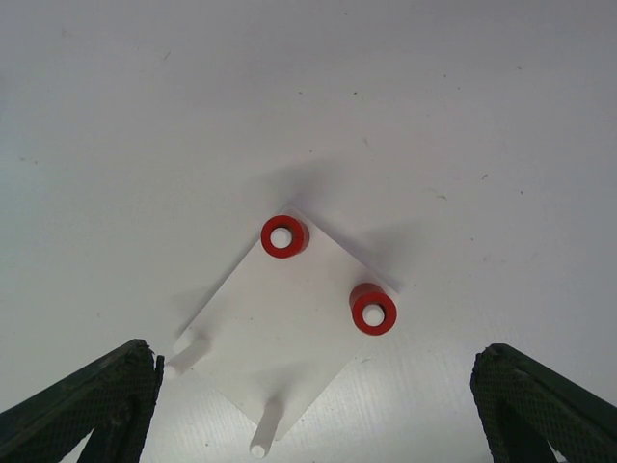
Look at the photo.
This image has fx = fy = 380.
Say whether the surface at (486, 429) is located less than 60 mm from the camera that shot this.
no
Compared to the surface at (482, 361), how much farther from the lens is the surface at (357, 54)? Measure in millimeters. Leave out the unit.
225
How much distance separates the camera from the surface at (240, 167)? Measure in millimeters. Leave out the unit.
324
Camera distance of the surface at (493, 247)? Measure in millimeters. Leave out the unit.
306
